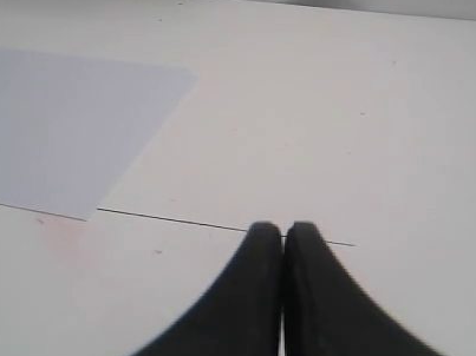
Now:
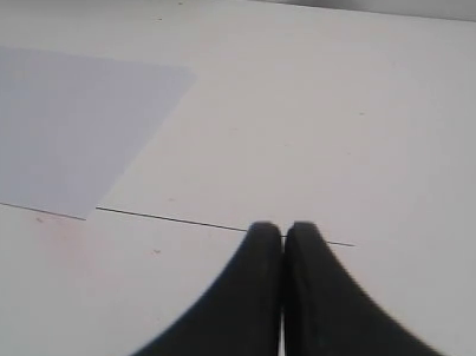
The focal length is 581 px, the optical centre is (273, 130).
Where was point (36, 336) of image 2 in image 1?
[36, 337]
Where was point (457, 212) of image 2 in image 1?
[458, 212]
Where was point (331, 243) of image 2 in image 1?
[331, 243]
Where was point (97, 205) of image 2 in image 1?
[98, 206]
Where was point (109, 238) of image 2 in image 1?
[109, 239]
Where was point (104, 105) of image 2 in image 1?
[104, 106]
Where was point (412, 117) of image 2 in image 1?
[413, 116]
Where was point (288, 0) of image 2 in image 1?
[288, 0]
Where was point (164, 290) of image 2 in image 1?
[164, 291]
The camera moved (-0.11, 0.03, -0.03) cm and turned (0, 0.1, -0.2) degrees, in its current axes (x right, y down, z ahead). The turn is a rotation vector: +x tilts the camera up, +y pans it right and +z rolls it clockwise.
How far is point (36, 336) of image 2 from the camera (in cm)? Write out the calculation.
In image 1: (36, 337)
Lens distortion: small
With the camera's turn undone = (36, 337) rotated by (0, -0.1, 0.2) degrees = (34, 336)
Disparity in x = 34 - 36 = -2 px, too small to triangulate
Estimated depth ~ 30.6 cm
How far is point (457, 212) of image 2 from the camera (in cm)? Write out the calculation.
In image 1: (458, 212)
Lens distortion: small
With the camera's turn undone = (458, 212) rotated by (0, -0.1, 0.2) degrees = (457, 213)
Disparity in y = 213 - 212 = 1 px, too small to triangulate
Estimated depth ~ 39.5 cm
